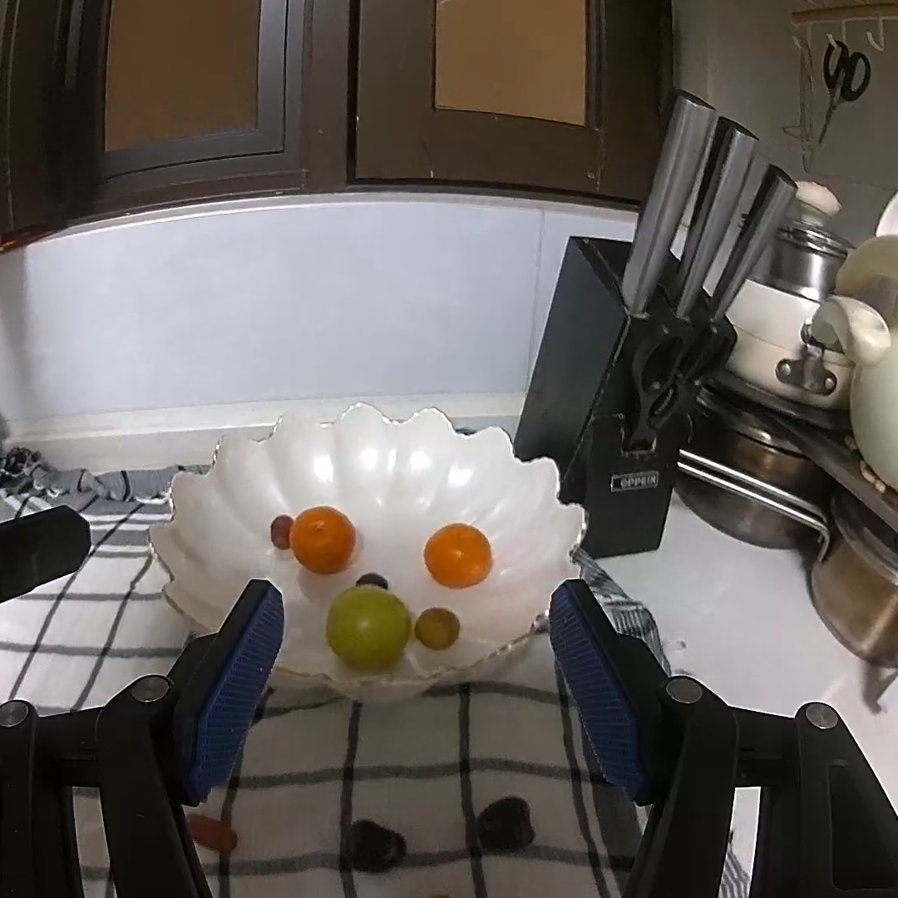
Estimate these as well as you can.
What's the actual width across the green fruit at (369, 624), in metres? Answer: About 0.047m
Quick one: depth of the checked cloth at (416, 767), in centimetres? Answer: About 23.1cm
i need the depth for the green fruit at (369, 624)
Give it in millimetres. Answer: About 264mm
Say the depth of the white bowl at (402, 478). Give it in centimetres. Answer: About 43.3cm
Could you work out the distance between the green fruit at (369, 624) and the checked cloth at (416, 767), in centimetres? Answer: About 8.3cm
